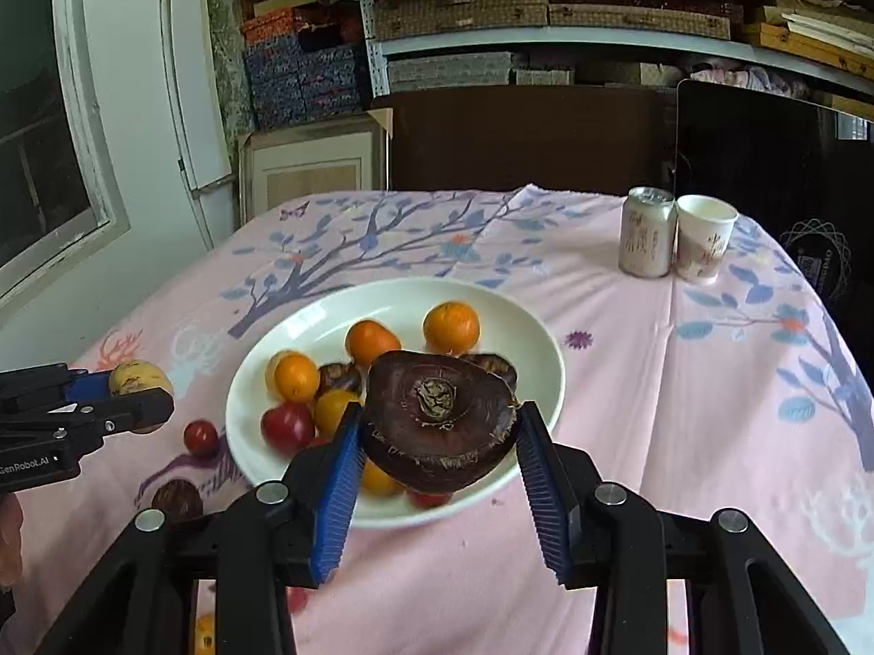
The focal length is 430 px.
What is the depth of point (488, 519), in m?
0.24
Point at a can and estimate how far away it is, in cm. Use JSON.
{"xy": [649, 208], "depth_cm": 40.8}
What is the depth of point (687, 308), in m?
0.38
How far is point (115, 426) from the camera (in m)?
0.15
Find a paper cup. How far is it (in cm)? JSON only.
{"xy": [707, 220], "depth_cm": 37.2}
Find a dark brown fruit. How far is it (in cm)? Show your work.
Pixel: (439, 416)
Opposite edges: (364, 415), (514, 434)
Size in the image = √((514 − 364)² + (434 − 415)²) = 151 px
Actual size ≈ 4.1 cm
Depth = focal length × actual size ÷ size in the image = 430 × 4.1 ÷ 151 = 11.7 cm
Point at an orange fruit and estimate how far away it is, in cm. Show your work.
Pixel: (450, 329)
Opposite edges: (423, 328), (479, 328)
Size in the image = 479 − 423 = 56 px
Actual size ≈ 4.6 cm
Depth = focal length × actual size ÷ size in the image = 430 × 4.6 ÷ 56 = 35.3 cm
